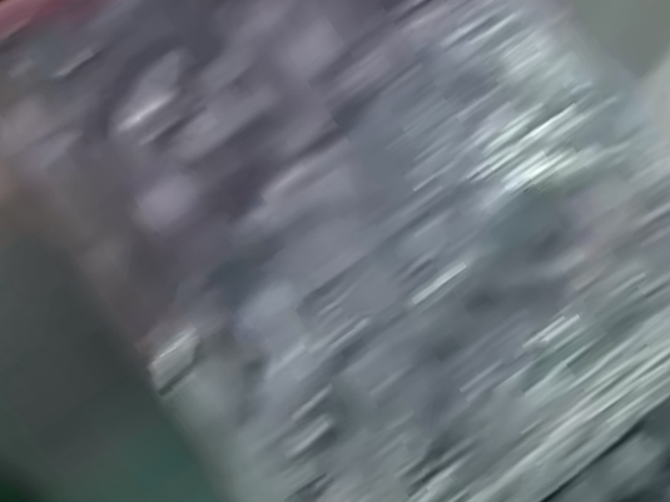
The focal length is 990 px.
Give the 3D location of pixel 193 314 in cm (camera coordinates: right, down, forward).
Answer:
(-6.2, 3.1, 46.6)

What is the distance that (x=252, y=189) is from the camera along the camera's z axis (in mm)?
499

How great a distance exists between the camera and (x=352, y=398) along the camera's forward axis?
42.5 centimetres

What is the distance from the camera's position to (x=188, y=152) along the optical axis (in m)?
0.513

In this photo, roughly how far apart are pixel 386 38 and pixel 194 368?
212 millimetres

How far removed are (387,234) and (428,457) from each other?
11.7 cm

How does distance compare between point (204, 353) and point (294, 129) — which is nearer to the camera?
point (204, 353)

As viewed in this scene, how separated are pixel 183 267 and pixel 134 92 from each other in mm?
105

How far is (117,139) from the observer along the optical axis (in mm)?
522

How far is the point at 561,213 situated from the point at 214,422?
19.4cm

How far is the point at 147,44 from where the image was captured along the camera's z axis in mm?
545

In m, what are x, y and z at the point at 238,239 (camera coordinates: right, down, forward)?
(-0.043, -0.003, 0.483)

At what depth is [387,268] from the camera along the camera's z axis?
47.5cm

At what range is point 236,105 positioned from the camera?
528mm

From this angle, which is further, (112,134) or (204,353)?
(112,134)

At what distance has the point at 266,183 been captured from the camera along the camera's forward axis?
49.9cm

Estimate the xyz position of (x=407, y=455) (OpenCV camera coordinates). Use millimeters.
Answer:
(32, 87, 413)

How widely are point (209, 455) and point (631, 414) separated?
185 mm

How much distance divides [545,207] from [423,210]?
0.197 feet

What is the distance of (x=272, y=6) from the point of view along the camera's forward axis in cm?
55.4
